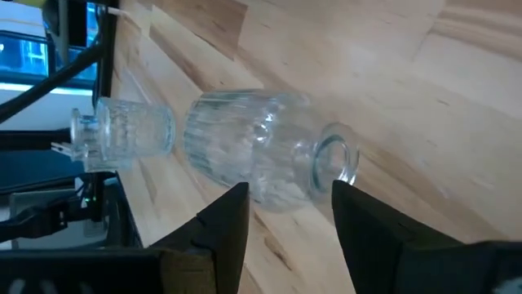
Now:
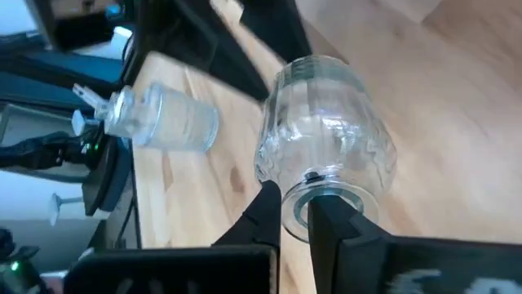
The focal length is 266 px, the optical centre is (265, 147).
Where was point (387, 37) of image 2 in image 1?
out of view
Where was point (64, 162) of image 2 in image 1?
[68, 223]
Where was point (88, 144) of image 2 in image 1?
[86, 198]
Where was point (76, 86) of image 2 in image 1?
[54, 144]
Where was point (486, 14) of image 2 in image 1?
out of view
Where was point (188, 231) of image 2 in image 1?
hidden
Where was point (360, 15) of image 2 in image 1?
out of view
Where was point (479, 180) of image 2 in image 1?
[354, 41]
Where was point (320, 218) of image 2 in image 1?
on the gripper
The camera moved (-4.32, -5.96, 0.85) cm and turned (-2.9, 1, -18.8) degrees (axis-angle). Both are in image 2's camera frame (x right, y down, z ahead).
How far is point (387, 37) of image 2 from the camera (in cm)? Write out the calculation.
Match in image 1: out of view, so can't triangulate
Depth ≈ 17.4 cm
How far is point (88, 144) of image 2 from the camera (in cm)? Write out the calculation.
Match in image 1: (86, 198)
Lens distortion: small
Without the rotation = (86, 198) rotated by (2.9, -1, 18.8) degrees = (75, 123)
Shift in y = 123 − 144 = -21 px
Pixels from centre = 123 − 147 = -24 px
Depth = (focal length × move down − pixels from centre × move ahead) / shift = (266 × (-5.96) − (-24) × 0.85) / (-21) = (-1585.36 − (-20.4)) / (-21) = -1564.96 / (-21) = 74.5 cm
